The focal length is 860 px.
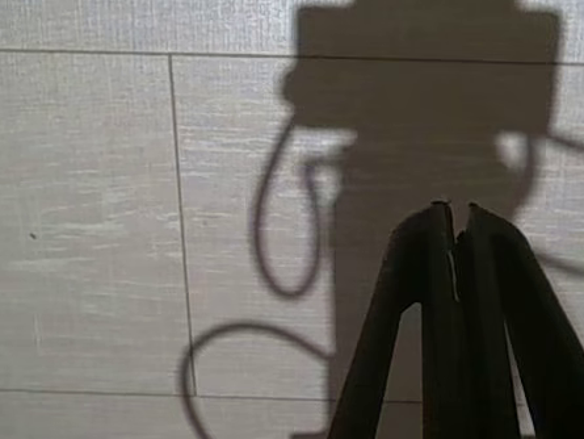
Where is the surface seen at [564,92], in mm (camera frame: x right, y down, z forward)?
(136, -63, 417)

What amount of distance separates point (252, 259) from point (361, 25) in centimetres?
13.6

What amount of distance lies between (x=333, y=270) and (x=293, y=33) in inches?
4.95

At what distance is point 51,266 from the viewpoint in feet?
1.579

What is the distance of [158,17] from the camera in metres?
0.428

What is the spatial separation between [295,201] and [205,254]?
58 mm

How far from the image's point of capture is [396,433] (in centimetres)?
48.7

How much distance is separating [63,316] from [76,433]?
0.079m

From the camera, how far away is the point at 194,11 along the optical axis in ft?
1.393

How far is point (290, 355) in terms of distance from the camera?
48.3 cm

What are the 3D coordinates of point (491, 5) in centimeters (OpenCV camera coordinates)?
(9.6, -10.2, 40.7)

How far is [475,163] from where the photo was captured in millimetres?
434

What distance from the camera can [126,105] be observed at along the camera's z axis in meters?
0.445

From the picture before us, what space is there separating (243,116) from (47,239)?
0.129 meters

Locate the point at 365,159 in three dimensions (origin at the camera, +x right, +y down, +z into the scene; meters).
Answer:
(0.039, -0.030, 0.440)

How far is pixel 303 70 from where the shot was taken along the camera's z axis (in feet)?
1.404

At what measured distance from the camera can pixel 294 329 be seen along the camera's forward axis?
0.477 meters

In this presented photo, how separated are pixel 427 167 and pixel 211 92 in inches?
4.52
